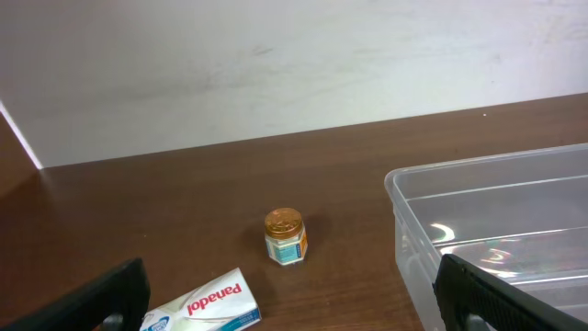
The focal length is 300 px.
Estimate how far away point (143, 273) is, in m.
0.095
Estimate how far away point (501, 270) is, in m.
0.278
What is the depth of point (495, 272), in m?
0.277
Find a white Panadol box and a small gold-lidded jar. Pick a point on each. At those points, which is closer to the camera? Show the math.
White Panadol box: at (207, 306), depth ~ 25.9 cm
Small gold-lidded jar: at (286, 235), depth ~ 30.4 cm
Depths: 25.9 < 30.4
Closer to the camera: white Panadol box
